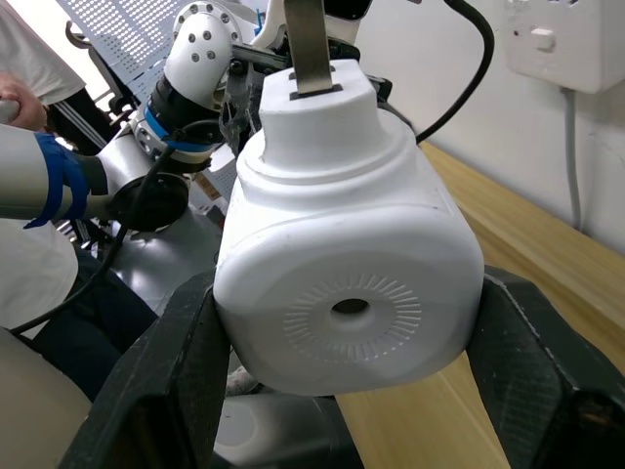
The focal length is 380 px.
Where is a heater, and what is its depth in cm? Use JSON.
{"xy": [348, 243], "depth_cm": 6.9}
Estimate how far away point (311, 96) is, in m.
0.071
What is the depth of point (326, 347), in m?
0.088
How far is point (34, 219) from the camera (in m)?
0.297
